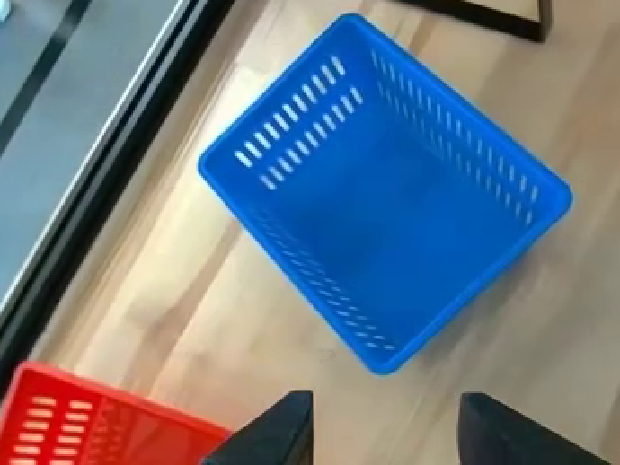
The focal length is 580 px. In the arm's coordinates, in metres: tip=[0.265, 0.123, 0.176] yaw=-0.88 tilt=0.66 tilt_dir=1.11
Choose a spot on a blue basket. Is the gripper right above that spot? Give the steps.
Blue basket: pixel (394, 200)
Where the gripper would land: (487, 448)
Error right in the picture ≈ -0.040 m
Error up in the picture ≈ 0.135 m
Picture right, in the arm's axes = (cos(yaw), sin(yaw)) = (cos(-0.88), sin(-0.88)) = (0.637, -0.771)
Picture up, in the arm's axes = (-sin(yaw), cos(yaw)) = (0.771, 0.637)
Move = error right · picture right + error up · picture up = -0.040 · (0.637, -0.771) + 0.135 · (0.771, 0.637) = (0.079, 0.117) m
New position = tip + move = (0.265, 0.123) + (0.079, 0.117) = (0.344, 0.240) m
Distance to move = √(0.079² + 0.117²) = 0.141 m
Lined up (within 0.02 m)? 0.141 ≥ 0.02, so no
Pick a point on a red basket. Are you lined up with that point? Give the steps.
Red basket: pixel (94, 449)
Where the gripper would land: (487, 448)
Error right in the picture ≈ -0.232 m
Error up in the picture ≈ 0.002 m
Picture right, in the arm's axes = (cos(yaw), sin(yaw)) = (cos(-0.88), sin(-0.88)) = (0.637, -0.771)
Picture up, in the arm's axes = (-sin(yaw), cos(yaw)) = (0.771, 0.637)
Move = error right · picture right + error up · picture up = -0.232 · (0.637, -0.771) + 0.002 · (0.771, 0.637) = (-0.146, 0.180) m
New position = tip + move = (0.265, 0.123) + (-0.146, 0.180) = (0.119, 0.303) m
Distance to move = √((-0.146)² + 0.180²) = 0.232 m
Lined up (within 0.02 m)? 0.232 ≥ 0.02, so no
